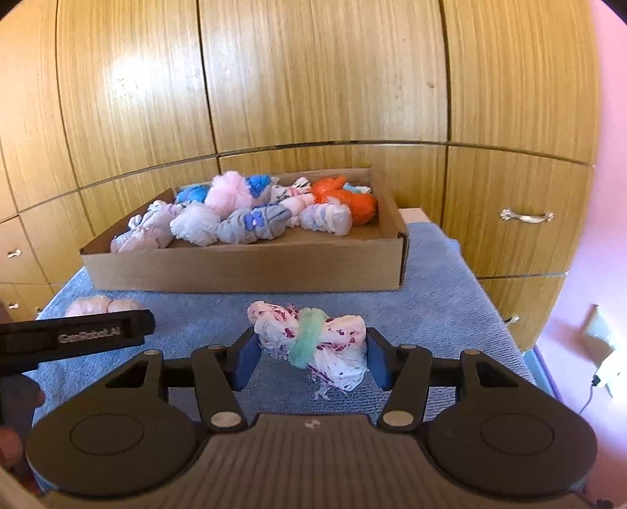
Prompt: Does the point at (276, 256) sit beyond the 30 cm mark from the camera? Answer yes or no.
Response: No.

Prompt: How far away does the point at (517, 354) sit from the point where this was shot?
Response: About 13.9 cm.

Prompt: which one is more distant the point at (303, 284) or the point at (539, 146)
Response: The point at (539, 146).

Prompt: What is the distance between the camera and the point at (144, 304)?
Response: About 22.4 cm.

